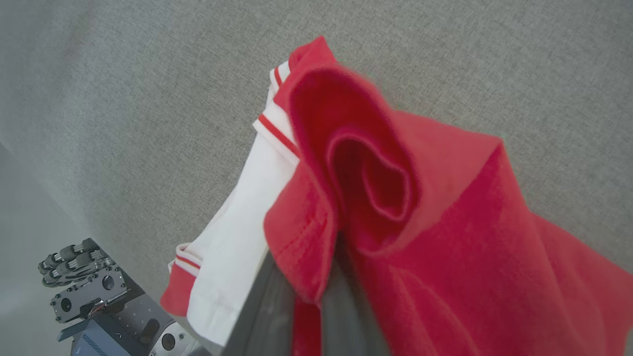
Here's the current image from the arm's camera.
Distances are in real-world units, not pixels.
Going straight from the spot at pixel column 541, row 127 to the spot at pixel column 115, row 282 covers 21.5 inches.
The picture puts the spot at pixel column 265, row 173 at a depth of 4.9 inches.
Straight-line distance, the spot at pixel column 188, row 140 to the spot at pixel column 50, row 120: 5.4 inches.
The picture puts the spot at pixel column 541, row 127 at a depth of 4.8 inches.
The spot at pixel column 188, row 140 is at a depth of 6.0 inches.
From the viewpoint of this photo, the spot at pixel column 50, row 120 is 7.2 inches away.
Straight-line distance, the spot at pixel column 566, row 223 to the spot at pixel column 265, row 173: 6.1 inches.
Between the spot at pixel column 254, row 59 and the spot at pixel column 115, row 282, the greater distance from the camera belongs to the spot at pixel column 115, row 282.
